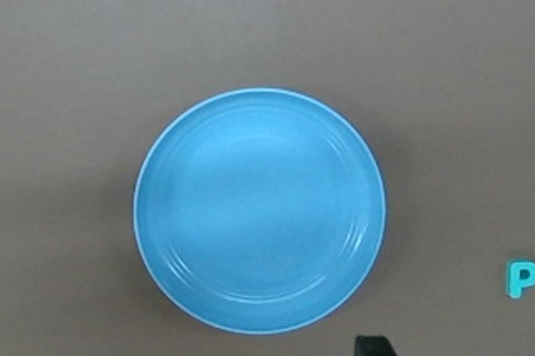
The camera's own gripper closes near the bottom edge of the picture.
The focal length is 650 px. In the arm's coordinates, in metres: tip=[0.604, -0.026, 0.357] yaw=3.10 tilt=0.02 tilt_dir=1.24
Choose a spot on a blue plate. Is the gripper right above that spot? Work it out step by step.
Blue plate: at (258, 198)
Spot straight below the gripper: (196, 135)
Gap right in the picture ~ 0.049 m
Gap up in the picture ~ -0.052 m
Picture right, in the arm's axes = (cos(yaw), sin(yaw)) = (cos(3.10), sin(3.10)) = (-0.999, 0.042)
Picture up, in the arm's axes = (-sin(yaw), cos(yaw)) = (-0.042, -0.999)
Move = gap right * picture right + gap up * picture up = 0.049 * (-0.999, 0.042) + (-0.052) * (-0.042, -0.999) = (-0.047, 0.054) m
Goal = tip + move = (0.604, -0.026) + (-0.047, 0.054) = (0.557, 0.028) m
Length of the move = sqrt((-0.047)**2 + 0.054**2) = 0.072 m
Lined up (within 0.02 m)? 0.072 >= 0.02, so no
